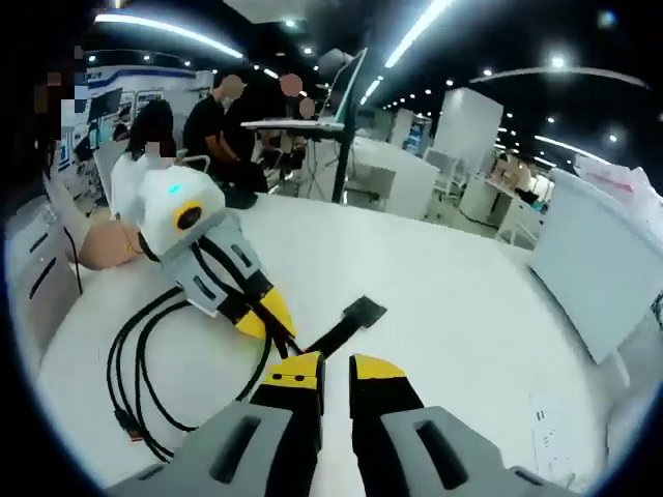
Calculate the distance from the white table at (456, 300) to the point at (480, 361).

105 millimetres

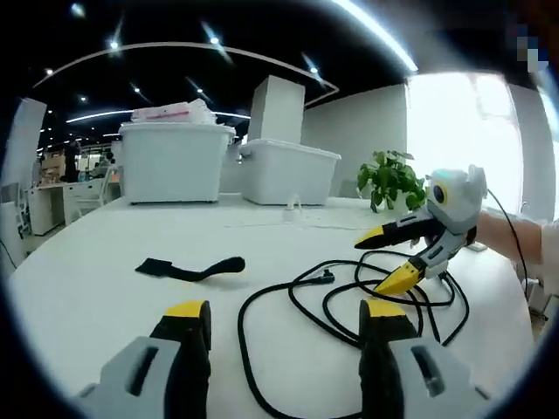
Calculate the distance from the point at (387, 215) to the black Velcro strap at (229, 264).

763 millimetres

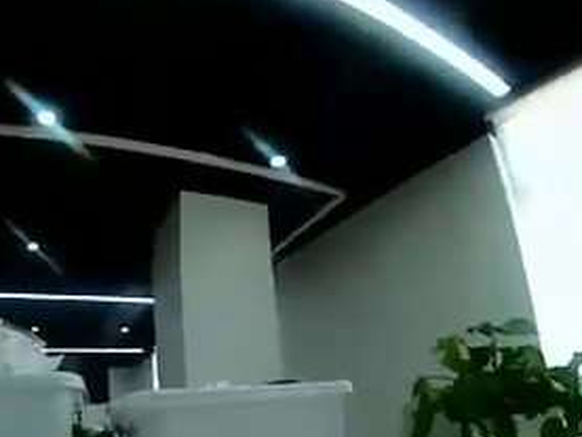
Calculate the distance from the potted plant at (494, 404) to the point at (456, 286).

2192 millimetres

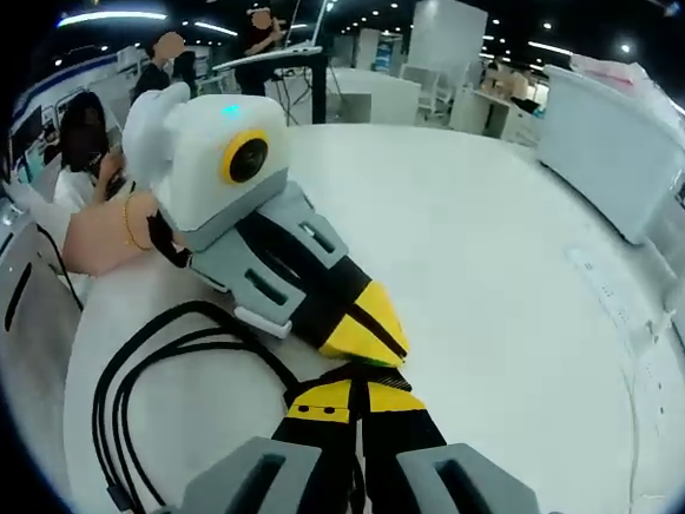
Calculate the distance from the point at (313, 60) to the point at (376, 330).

734 millimetres

